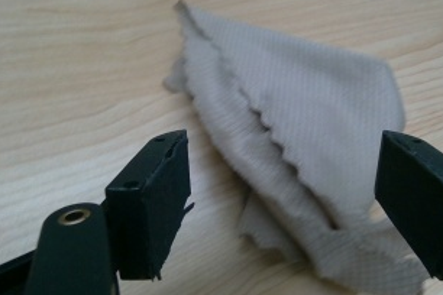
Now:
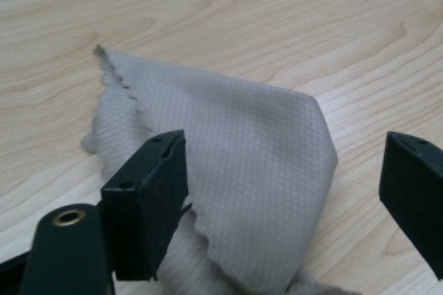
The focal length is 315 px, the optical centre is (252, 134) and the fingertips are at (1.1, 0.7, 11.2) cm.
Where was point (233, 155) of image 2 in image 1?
[312, 106]
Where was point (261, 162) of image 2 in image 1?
[337, 115]
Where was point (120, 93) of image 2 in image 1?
[201, 43]
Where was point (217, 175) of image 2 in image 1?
[300, 120]
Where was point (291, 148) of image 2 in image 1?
[365, 107]
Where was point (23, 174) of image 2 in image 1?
[111, 100]
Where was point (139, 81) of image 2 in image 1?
[221, 35]
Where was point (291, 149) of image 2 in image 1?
[365, 108]
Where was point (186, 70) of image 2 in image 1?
[264, 31]
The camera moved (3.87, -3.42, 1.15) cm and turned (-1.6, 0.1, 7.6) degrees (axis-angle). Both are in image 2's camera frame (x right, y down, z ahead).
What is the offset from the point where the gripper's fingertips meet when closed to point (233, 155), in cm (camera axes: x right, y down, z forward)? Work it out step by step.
Match in image 1: (312, 106)
Lens distortion: small
Corrected for the turn = (312, 106) rotated by (1.6, -0.1, -7.6) degrees = (307, 89)
Parallax in x = 307 − 233 = 74 px
Pixels from centre = 307 − 252 = 55 px
Depth = (focal length × move right − pixels from centre × move ahead) ÷ parallax = (315 × 3.87 − 55 × 1.15) ÷ 74 = (1219.05 − 63.25) ÷ 74 = 1155.8 ÷ 74 = 15.6 cm
Right of the camera = (x − centre x) × depth ÷ focal length = (233 − 252) × 15.6 ÷ 315 = -0.9 cm
Down from the camera = (y − centre y) × depth ÷ focal length = (155 − 134) × 15.6 ÷ 315 = 1.0 cm
Offset = (right, down, depth) − fingertips = (-0.9, 1.0, 15.6) − (1.1, 0.7, 11.2) = (-2.0, 0.3, 4.4) cm
Between the fingers? no
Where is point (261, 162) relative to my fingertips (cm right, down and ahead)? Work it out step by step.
Match in image 1: (337, 115)
Lens distortion: small
Corrected for the turn = (337, 115) rotated by (1.6, -0.1, -7.6) degrees = (333, 95)
Parallax in x = 333 − 261 = 72 px
Pixels from centre = 333 − 252 = 81 px
Depth = (focal length × move right − pixels from centre × move ahead) ÷ parallax = (315 × 3.87 − 81 × 1.15) ÷ 72 = (1219.05 − 93.15) ÷ 72 = 1125.9 ÷ 72 = 15.6 cm
Right of the camera = (x − centre x) × depth ÷ focal length = (261 − 252) × 15.6 ÷ 315 = 0.4 cm
Down from the camera = (y − centre y) × depth ÷ focal length = (162 − 134) × 15.6 ÷ 315 = 1.4 cm
Offset = (right, down, depth) − fingertips = (0.4, 1.4, 15.6) − (1.1, 0.7, 11.2) = (-0.7, 0.7, 4.4) cm
Between the fingers? no
